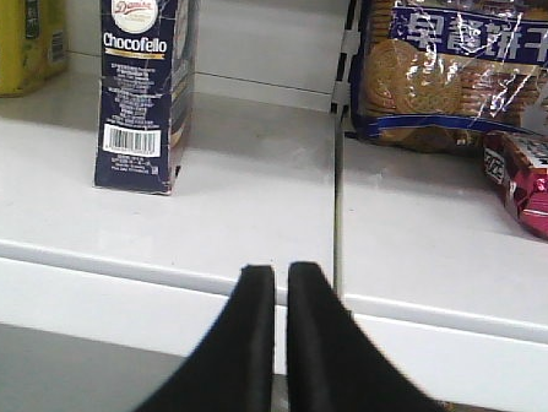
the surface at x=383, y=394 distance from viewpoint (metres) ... 0.07
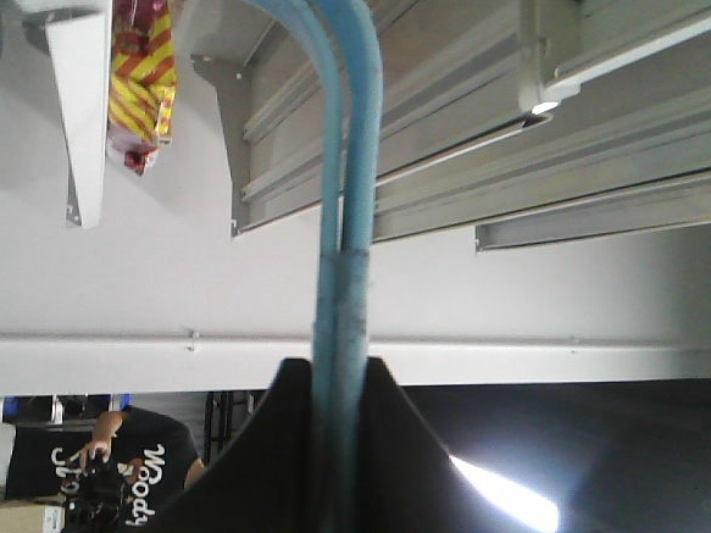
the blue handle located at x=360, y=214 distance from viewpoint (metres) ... 0.10
